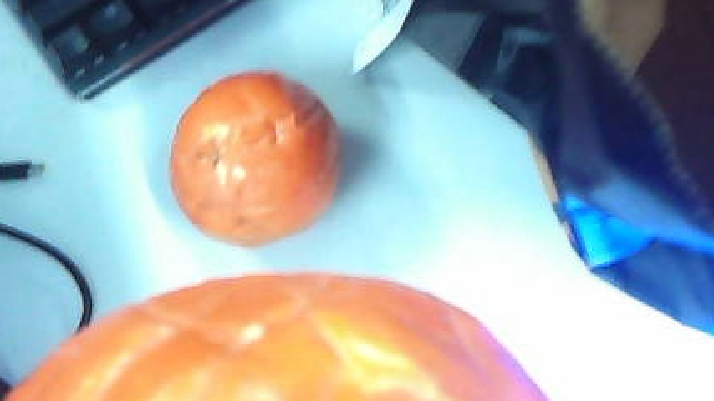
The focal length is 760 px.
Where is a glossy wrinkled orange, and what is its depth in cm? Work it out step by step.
Position in the image: (255, 152)
Edges: (254, 72), (254, 244)
Span in pixels = 244 - 72 = 172 px
True span ~ 7.4 cm
Depth = focal length * true span / span in pixels = 760 * 7.4 / 172 = 32.7 cm
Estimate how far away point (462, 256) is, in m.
0.370
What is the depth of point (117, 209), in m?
0.378
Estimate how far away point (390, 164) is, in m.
0.382
